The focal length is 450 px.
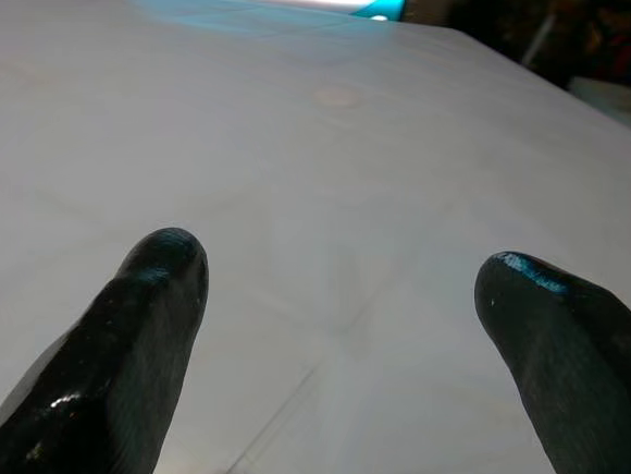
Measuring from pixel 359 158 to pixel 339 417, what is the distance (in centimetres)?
22.8

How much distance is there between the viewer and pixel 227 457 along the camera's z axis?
16.2cm

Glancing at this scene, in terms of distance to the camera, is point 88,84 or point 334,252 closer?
point 334,252

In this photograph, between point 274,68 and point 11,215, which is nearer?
point 11,215

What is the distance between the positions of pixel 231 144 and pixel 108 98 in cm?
12.1

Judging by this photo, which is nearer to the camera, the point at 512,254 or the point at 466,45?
the point at 512,254

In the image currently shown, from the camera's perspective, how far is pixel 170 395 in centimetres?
8.1

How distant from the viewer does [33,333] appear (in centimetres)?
18.7

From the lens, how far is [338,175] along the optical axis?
0.333 meters

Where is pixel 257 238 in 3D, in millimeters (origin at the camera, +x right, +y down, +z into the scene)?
(-34, 1, 260)

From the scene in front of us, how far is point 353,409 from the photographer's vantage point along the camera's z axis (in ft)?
0.608

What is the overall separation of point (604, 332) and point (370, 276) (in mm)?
185

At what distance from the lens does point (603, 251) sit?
0.315 m

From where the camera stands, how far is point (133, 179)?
0.285 m

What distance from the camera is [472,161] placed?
1.297 ft

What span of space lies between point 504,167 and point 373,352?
26.4 cm

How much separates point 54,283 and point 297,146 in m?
0.208

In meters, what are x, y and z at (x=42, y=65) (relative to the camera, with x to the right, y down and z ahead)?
(-0.247, -0.155, 0.401)

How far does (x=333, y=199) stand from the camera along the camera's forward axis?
30.5 cm

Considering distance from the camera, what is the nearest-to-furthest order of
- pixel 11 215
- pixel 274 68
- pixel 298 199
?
pixel 11 215 < pixel 298 199 < pixel 274 68

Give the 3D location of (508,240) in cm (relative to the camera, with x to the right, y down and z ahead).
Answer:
(13.3, 0.2, 30.5)

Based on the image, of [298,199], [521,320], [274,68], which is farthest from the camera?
[274,68]
